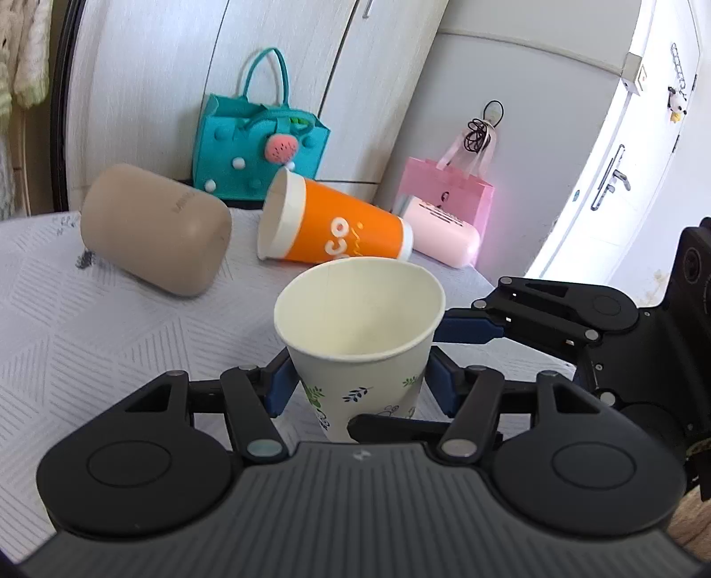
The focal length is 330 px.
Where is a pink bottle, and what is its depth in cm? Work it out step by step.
Location: (448, 239)
Edges: (424, 253), (445, 211)
Apparent span = √((445 - 424)² + (253 - 211)²) = 47 px
Actual span ≈ 5.8 cm
Depth = focal length × actual span / apparent span = 330 × 5.8 / 47 = 40.7 cm
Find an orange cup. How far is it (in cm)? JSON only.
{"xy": [309, 221], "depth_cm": 25.5}
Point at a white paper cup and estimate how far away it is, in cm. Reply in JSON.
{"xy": [356, 323], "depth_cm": 15.3}
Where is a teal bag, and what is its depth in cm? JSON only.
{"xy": [245, 141], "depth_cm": 61.2}
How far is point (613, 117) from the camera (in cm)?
57.0
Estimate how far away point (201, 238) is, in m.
0.192
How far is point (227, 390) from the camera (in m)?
0.085
